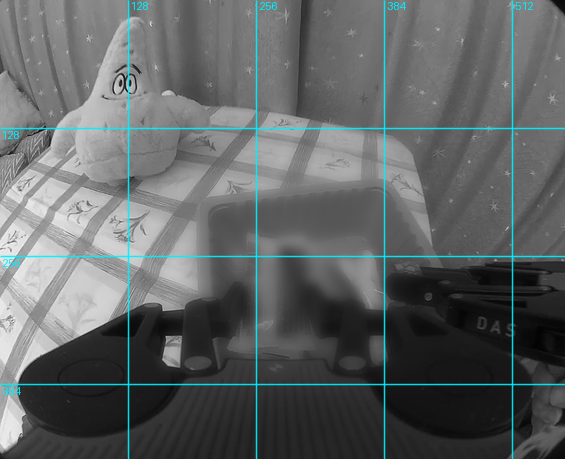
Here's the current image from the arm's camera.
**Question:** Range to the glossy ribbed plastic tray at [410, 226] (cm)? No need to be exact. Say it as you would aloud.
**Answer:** Twenty-four centimetres.

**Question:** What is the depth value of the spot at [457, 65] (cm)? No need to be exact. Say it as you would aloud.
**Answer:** Thirty-six centimetres.

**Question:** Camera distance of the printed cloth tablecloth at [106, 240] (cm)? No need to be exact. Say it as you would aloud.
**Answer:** Twenty-nine centimetres.

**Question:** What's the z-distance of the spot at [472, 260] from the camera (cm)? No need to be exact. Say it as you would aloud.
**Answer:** Seventy-two centimetres.

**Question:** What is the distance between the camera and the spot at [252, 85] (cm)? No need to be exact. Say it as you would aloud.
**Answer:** Fifty-one centimetres.

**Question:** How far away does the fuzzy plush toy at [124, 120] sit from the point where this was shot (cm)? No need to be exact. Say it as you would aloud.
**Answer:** Twenty-eight centimetres.

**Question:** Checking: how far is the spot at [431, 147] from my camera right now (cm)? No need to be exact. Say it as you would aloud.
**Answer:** Fifty-five centimetres.

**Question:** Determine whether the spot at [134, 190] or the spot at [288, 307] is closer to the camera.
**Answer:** The spot at [288, 307].

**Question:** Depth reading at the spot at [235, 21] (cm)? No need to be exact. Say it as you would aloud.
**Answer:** Forty-three centimetres.

